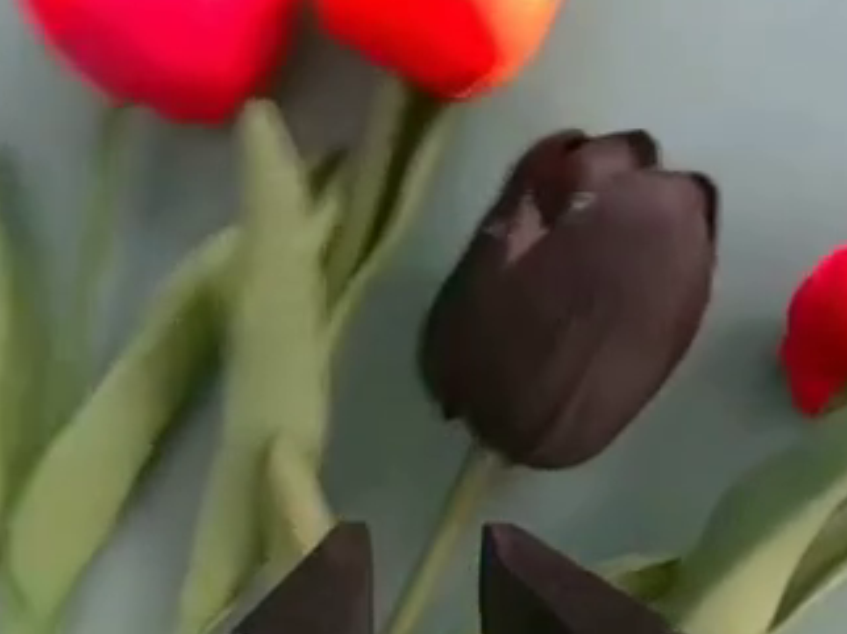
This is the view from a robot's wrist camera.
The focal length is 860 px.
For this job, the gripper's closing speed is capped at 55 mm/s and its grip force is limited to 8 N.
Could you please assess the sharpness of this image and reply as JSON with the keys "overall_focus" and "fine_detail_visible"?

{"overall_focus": "soft", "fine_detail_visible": false}

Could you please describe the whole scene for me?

Several tulips with green stems and leaves appear against a plain grey-green background. A very dark tulip is near the centre, with bright red and orange-red blooms at the top and a red one at the right edge. Two dark, pointed gripper fingertips come in from the bottom, on either side of the dark tulip's stem.

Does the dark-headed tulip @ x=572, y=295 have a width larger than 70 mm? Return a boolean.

False

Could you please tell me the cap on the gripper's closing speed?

The gripper's closing speed is capped at 55 mm/s.

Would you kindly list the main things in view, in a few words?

Tulips, green leaves and stems, gripper fingertips.

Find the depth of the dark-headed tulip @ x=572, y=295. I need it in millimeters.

110 mm

